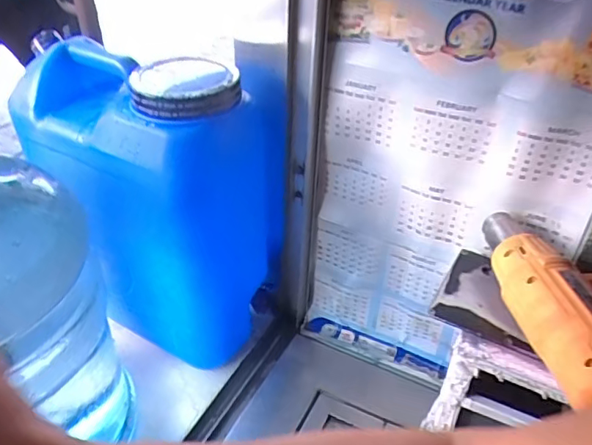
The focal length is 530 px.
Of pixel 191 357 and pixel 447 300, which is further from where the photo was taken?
pixel 191 357

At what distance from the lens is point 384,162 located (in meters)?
0.643

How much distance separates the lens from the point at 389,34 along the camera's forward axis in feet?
1.863

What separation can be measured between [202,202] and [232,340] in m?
0.250

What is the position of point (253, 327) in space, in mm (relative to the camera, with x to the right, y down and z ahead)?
(-67, 166, 828)

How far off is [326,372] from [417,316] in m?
0.159

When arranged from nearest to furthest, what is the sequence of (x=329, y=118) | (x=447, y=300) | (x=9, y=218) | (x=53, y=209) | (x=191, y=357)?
1. (x=9, y=218)
2. (x=53, y=209)
3. (x=447, y=300)
4. (x=329, y=118)
5. (x=191, y=357)

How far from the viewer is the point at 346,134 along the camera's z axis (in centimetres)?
64.8

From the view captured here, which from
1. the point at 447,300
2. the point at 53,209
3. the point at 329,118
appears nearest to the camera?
the point at 53,209

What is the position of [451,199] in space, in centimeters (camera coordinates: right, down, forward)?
(18.4, -2.7, 62.1)

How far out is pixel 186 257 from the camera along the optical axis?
2.107 ft

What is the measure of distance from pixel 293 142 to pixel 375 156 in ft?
0.350

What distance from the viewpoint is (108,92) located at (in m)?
0.640

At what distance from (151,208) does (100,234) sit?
108 millimetres

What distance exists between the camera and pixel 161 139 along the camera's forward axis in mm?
566

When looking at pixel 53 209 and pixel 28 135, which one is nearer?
pixel 53 209

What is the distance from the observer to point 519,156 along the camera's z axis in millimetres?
560

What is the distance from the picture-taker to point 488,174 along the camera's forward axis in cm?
58.3

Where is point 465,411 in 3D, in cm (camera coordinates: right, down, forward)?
(17.0, 19.0, 52.5)

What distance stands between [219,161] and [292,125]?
4.05 inches

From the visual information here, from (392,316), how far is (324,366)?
12.7 cm

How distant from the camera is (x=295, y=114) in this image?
63.6 centimetres

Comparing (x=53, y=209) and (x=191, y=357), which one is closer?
(x=53, y=209)
